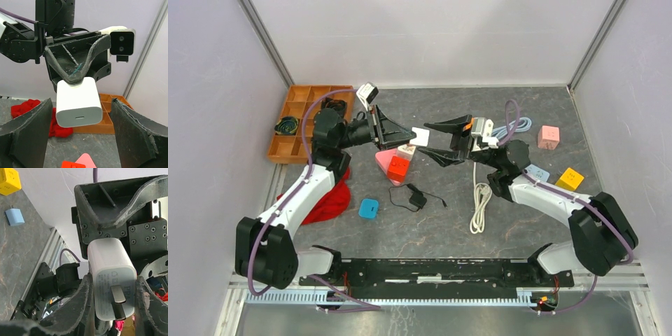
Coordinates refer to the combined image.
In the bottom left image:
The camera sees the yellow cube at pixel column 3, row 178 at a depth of 59.8 centimeters.
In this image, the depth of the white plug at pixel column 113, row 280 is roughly 13.0 centimeters.
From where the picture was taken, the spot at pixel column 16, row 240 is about 65.0 centimeters away.
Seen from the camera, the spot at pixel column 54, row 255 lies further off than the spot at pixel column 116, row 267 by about 70.0 centimeters.
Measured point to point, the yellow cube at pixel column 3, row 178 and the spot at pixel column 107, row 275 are 55.8 centimeters apart.
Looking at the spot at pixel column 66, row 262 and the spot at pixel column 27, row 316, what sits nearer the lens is the spot at pixel column 27, row 316.
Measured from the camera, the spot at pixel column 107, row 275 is 12.9 centimeters away.
